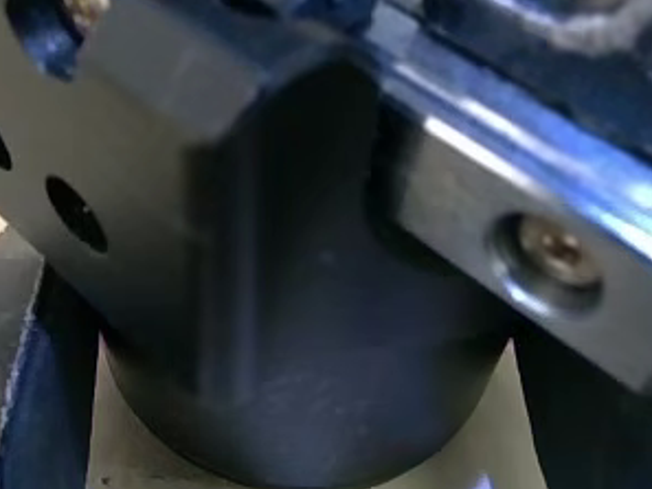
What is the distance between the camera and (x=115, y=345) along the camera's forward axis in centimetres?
8.1

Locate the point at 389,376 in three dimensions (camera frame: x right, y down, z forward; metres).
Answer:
(0.005, 0.011, 0.077)

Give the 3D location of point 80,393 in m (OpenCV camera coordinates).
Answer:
(-0.022, 0.013, 0.077)

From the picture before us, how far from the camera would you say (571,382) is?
8.2cm

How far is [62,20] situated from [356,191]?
0.072ft

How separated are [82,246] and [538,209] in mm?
32

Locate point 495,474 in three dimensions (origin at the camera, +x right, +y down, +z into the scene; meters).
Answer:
(0.019, 0.026, 0.102)

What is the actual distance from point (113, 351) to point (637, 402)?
1.82 inches

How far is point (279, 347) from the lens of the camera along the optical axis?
0.062 metres

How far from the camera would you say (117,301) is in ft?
0.208

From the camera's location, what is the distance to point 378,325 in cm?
6.7

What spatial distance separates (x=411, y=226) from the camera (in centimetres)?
5.7

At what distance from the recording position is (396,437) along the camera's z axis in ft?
0.272

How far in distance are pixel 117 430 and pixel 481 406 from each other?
0.140 feet

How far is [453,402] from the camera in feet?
0.276

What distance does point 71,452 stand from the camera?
0.244 ft

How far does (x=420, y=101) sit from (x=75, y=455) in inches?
1.77
